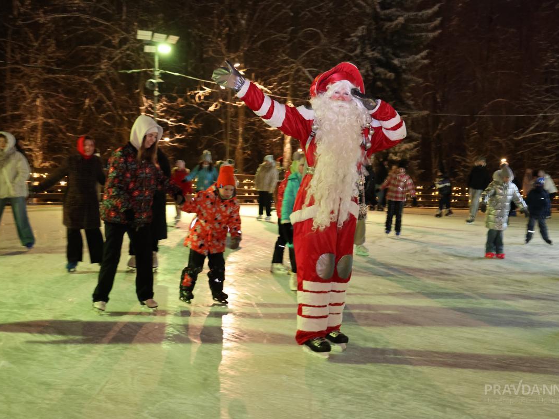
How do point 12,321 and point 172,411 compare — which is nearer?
point 172,411

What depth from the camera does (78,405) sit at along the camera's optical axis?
3.22 metres

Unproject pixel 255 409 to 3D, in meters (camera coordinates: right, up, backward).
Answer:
(-0.14, -1.18, -3.23)

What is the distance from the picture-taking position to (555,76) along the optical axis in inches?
1184

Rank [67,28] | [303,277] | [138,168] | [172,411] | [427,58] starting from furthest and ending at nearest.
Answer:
[427,58] → [67,28] → [138,168] → [303,277] → [172,411]

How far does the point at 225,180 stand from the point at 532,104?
29.5 metres

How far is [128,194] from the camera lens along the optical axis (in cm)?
500

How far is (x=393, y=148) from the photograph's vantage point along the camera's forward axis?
27.2 meters

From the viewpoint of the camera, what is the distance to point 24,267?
7409 mm

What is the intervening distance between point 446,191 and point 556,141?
1426 cm

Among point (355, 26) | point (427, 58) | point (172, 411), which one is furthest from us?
point (427, 58)

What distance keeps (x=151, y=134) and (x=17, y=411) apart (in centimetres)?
270

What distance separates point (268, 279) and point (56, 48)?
1966 cm

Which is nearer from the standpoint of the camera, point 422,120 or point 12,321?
point 12,321

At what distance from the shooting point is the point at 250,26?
25772 millimetres

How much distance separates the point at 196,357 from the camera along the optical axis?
412 centimetres

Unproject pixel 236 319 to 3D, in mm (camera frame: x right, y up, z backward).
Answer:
(-412, -1057, -5259)

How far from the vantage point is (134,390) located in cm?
346

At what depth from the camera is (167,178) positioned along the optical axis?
5.36 metres

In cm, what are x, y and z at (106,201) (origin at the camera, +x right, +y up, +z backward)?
(-157, 7, -495)

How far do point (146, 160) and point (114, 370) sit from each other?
6.77 feet

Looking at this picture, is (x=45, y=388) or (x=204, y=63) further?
(x=204, y=63)

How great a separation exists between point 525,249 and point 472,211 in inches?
211
